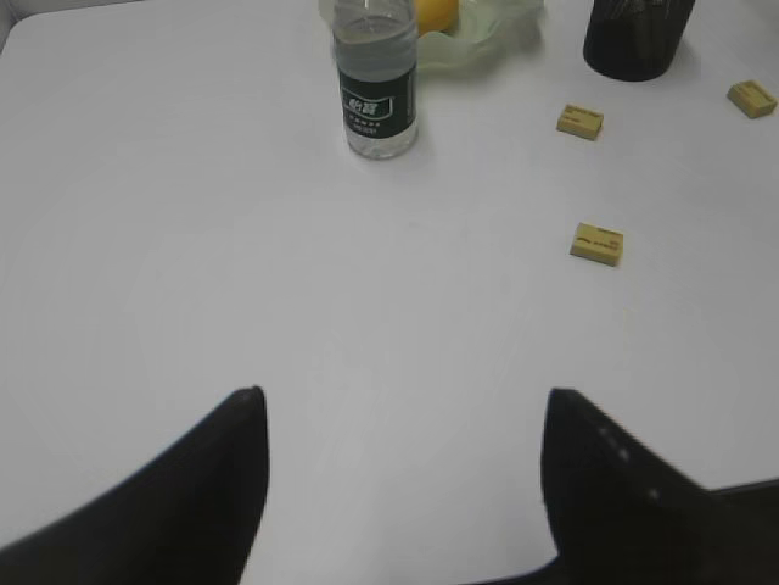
Whether the bottle at pixel [376, 92] is to the gripper's right. Write 1 for yes and 0 for no.
Answer: 0
Which one, up or down in the camera frame, makes the tool point straight at the bottle at pixel [376, 92]?
Answer: up
The bottle at pixel [376, 92]: how far in front of the fingers, along the direction the hand points? Give it in cm.
Answer: around 34.8 cm
